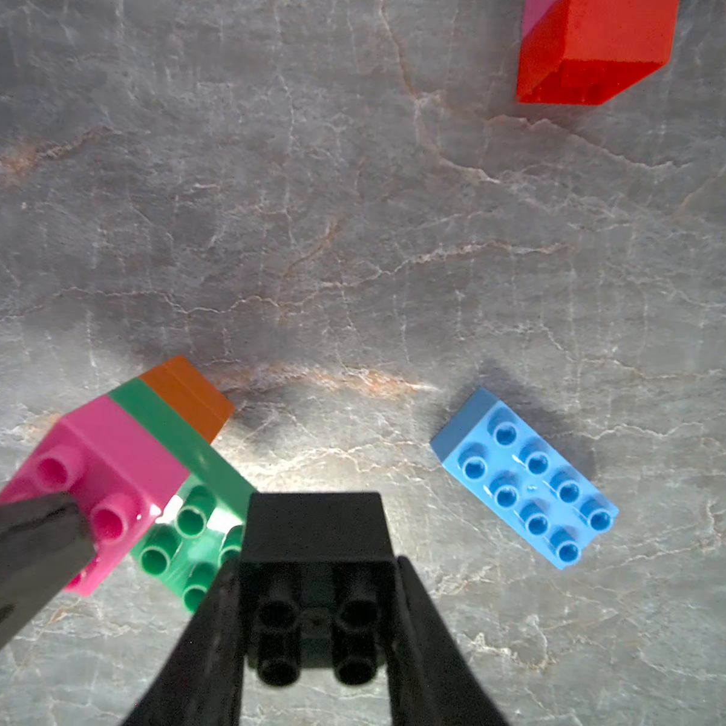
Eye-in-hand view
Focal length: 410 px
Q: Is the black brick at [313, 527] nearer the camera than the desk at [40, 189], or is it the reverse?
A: the black brick
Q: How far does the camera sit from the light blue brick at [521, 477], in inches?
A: around 6.0in
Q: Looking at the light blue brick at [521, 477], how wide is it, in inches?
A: around 1.2in
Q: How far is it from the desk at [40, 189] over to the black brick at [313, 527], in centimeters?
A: around 15.8cm
